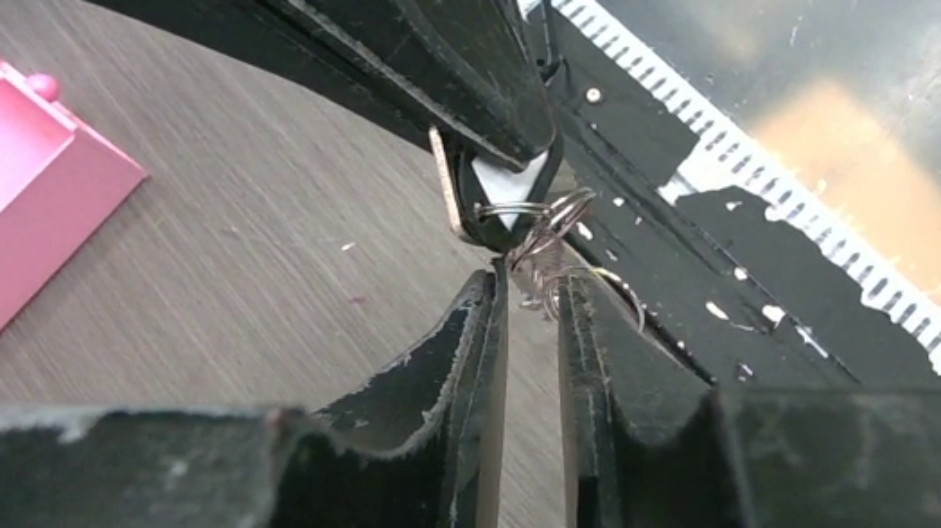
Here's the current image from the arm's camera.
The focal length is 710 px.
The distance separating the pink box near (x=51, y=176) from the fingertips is 36.9 centimeters.
